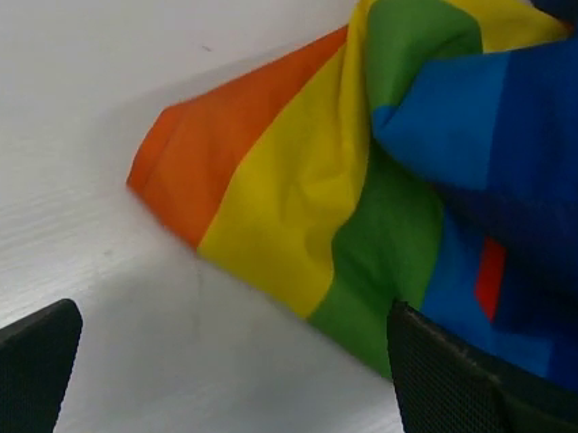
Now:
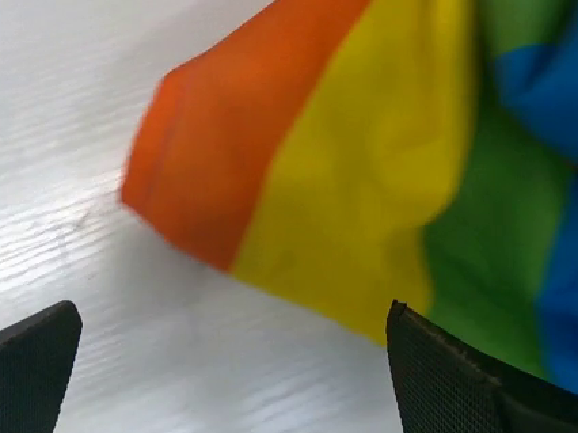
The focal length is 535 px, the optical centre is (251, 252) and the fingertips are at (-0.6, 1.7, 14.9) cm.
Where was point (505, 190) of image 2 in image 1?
[393, 218]
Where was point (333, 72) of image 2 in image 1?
[277, 124]
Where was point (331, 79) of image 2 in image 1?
[276, 128]
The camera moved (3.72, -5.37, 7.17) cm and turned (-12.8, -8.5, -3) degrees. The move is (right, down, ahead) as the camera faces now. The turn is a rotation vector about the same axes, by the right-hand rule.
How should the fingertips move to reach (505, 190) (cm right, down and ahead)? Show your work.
Same point in image 1: (393, 218)
Lens distortion: small
Without the rotation = (393, 218) rotated by (12.8, 8.5, 3) degrees = (495, 99)
Disparity in y = 99 - 190 = -91 px
Pixels from centre = 99 - 252 = -153 px
Depth = (focal length * move down - pixels from centre * move ahead) / disparity = (535 * (-5.37) - (-153) * 7.17) / (-91) = (-2872.95 - (-1097.01)) / (-91) = -1775.94 / (-91) = 19.5 cm
Right of the camera = (x - centre x) * depth / focal length = (505 - 251) * 19.5 / 535 = 9.3 cm
Down from the camera = (y - centre y) * depth / focal length = (190 - 252) * 19.5 / 535 = -2.3 cm
Offset = (right, down, depth) - fingertips = (9.3, -2.3, 19.5) - (-0.6, 1.7, 14.9) = (9.9, -4.0, 4.6) cm
Would closing now pinch that exact spot? no
